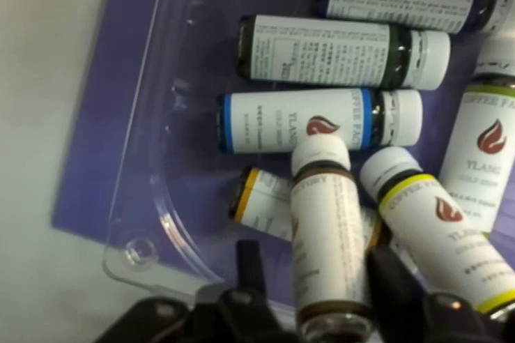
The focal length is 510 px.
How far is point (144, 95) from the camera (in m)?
0.23
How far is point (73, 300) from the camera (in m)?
0.25
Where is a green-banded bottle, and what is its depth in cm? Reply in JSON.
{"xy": [489, 149], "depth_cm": 19.0}
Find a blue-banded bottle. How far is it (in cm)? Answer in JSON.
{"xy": [264, 121], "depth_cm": 19.7}
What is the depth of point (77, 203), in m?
0.24
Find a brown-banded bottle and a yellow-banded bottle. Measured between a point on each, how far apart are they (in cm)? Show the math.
Brown-banded bottle: pixel (330, 245), depth ≈ 16.0 cm
Yellow-banded bottle: pixel (449, 241), depth ≈ 17.1 cm
Difference across the image ≈ 4.2 cm
Depth difference = 17.1 − 16.0 = 1.1 cm
Straight-line distance = √(difference across the image² + depth difference²) = √(4.2² + 1.1²) = 4.3 cm
